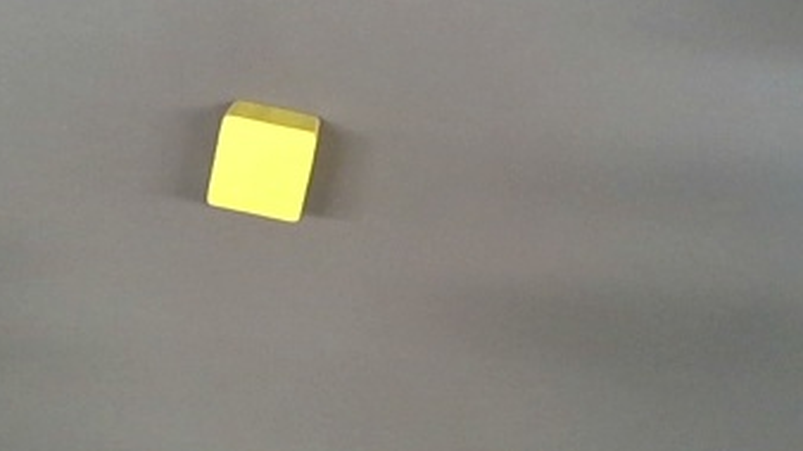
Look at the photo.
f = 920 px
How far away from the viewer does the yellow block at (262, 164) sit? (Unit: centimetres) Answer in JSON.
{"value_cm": 48}
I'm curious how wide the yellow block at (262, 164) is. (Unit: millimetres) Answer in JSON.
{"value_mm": 53}
